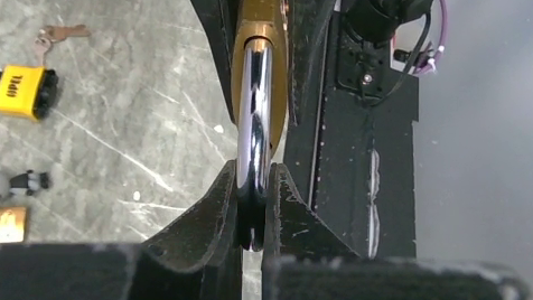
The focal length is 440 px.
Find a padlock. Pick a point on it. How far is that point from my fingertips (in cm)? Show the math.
Where the fingertips would meet: pixel (261, 172), depth ≈ 14.9 cm
Padlock: pixel (27, 90), depth ≈ 38.9 cm
Ahead = object depth - fingertip depth = 38.9 - 14.9 = 24.0 cm
Right of the fingertips ≈ -21.9 cm
Down from the fingertips ≈ -4.5 cm
Total distance = √(ahead² + right² + down²) = √(24.0² + (-21.9)² + (-4.5)²) = 32.8 cm
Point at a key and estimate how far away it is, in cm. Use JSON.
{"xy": [57, 34], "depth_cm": 45.0}
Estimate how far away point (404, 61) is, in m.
0.571
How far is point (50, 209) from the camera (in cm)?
38.0
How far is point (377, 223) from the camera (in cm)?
46.0
